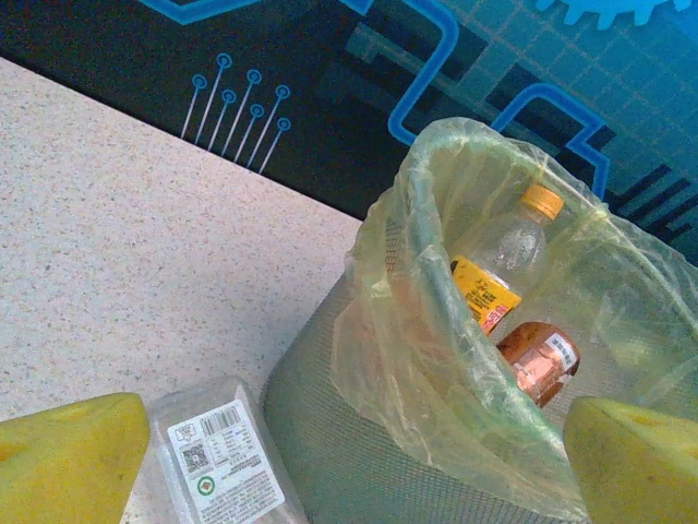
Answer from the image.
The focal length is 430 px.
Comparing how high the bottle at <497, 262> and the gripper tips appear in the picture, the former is higher.
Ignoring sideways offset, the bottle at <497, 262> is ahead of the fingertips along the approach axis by 8.9 inches.
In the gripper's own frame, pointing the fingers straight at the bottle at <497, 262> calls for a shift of 4.3 inches to the right and 3.0 inches down.
